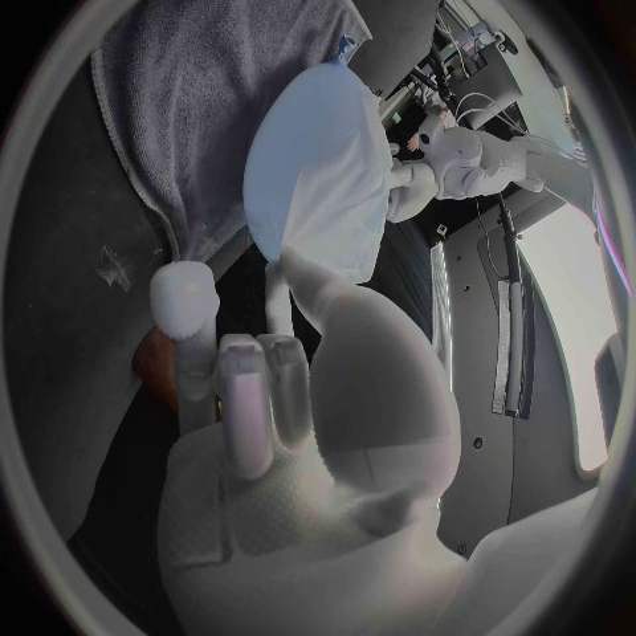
(1) From the camera's point of view, is the point at <375, 285> more than 0.67 m away?
Solution: yes
